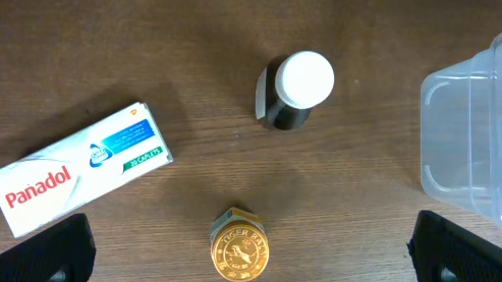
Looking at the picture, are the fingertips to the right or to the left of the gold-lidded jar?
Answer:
right
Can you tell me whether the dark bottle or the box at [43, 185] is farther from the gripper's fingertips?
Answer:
box
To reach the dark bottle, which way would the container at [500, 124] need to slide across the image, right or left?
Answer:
left
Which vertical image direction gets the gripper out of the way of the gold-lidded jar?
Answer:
up
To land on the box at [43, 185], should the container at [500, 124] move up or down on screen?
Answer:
down
